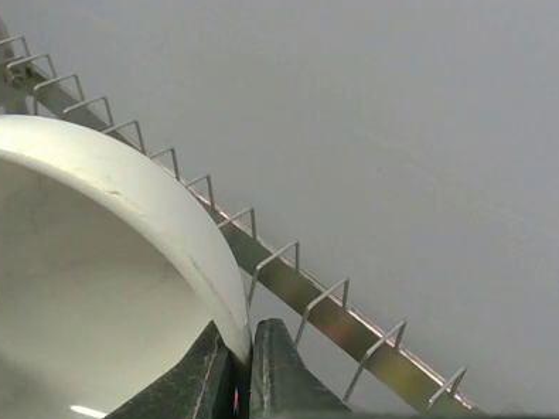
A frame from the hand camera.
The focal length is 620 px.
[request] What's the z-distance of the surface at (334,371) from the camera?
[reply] 64.7 centimeters.
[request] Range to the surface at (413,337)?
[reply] 56.3 centimeters.
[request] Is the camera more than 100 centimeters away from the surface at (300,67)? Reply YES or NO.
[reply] NO.
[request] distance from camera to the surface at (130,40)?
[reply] 57.8 centimeters.
